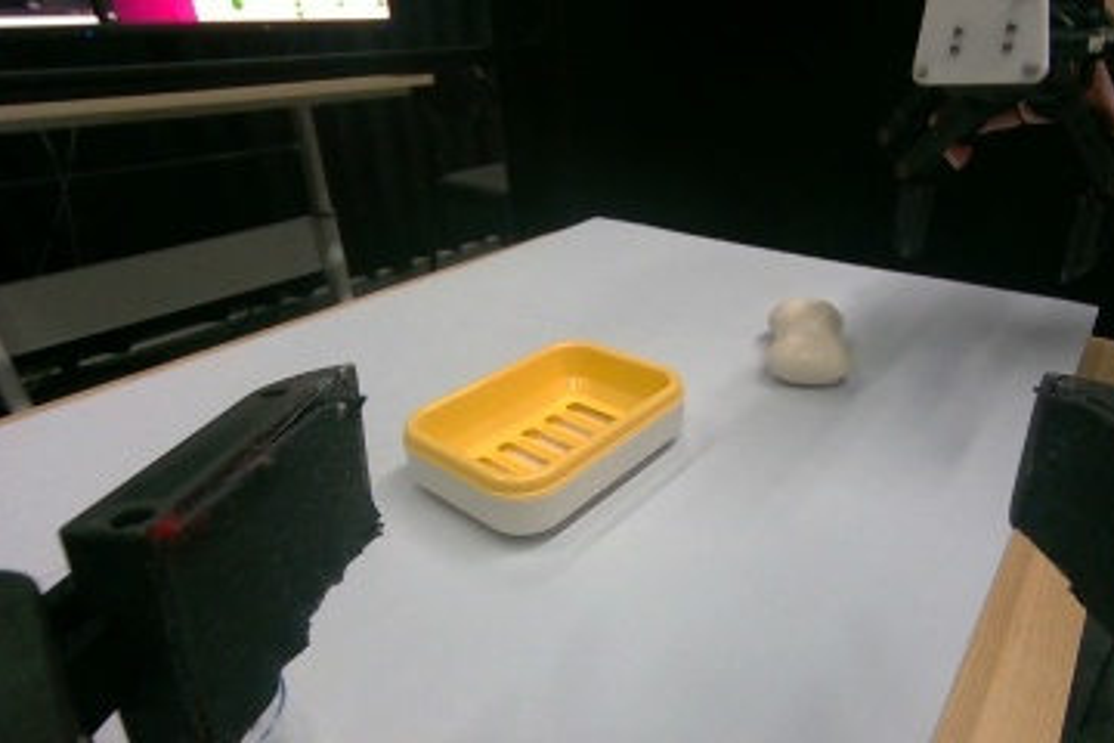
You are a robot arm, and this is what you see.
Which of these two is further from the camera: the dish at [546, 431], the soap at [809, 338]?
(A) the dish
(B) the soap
(B) the soap
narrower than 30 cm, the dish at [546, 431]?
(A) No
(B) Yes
(B) Yes
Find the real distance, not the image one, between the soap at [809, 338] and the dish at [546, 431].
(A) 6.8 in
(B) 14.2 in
(A) 6.8 in
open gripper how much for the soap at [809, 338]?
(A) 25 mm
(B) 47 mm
(B) 47 mm
